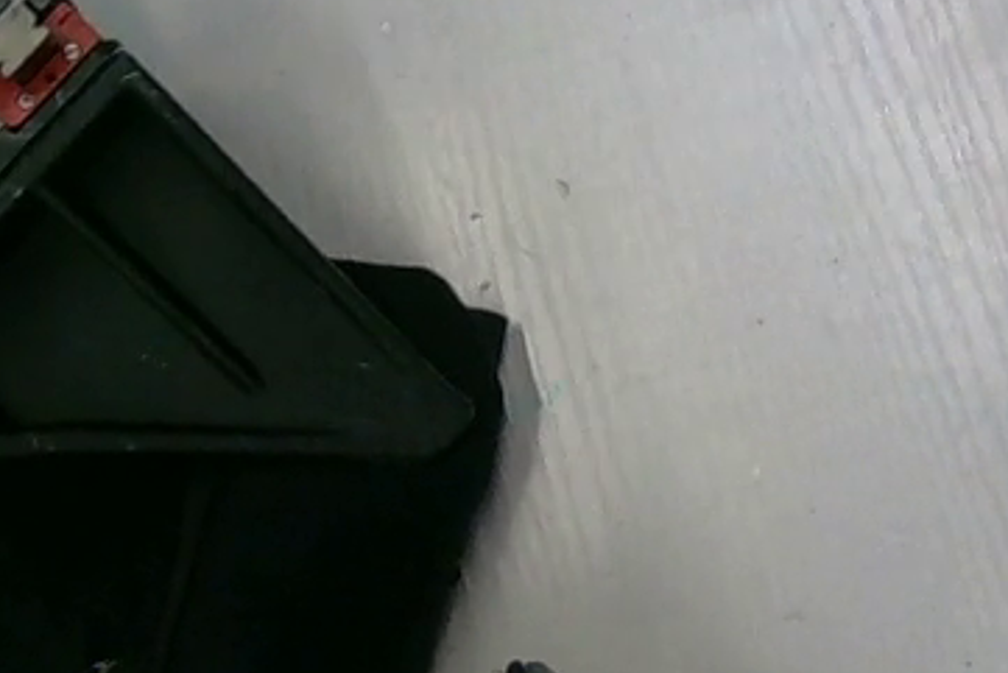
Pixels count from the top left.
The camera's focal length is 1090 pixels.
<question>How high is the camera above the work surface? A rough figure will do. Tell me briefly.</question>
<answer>The camera is at 21 centimeters.</answer>
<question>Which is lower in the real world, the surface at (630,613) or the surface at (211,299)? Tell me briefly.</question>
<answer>The surface at (630,613) is lower.</answer>
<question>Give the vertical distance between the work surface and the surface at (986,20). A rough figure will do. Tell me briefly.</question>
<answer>Its height is 0 centimeters.</answer>
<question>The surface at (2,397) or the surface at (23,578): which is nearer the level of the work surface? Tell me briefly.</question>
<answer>The surface at (23,578) is lower.</answer>
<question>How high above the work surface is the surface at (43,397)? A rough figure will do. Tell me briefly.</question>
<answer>It's 6 centimeters up.</answer>
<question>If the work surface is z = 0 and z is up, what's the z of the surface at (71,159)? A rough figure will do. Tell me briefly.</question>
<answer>It's 6 centimeters up.</answer>
